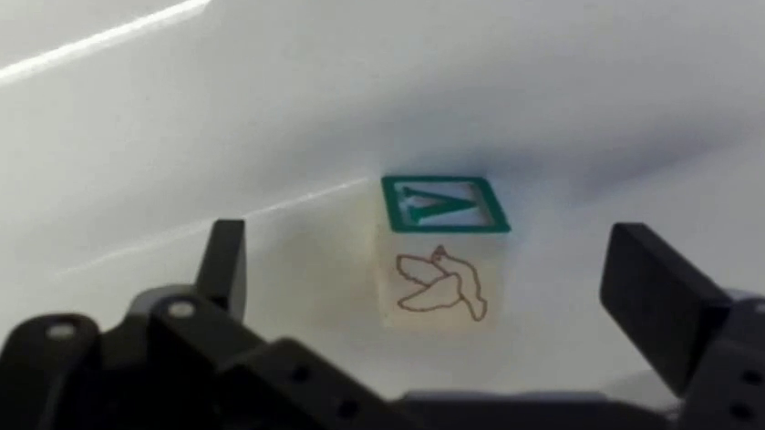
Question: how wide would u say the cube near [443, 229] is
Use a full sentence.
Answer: The width across the cube near [443, 229] works out to 3.1 cm.

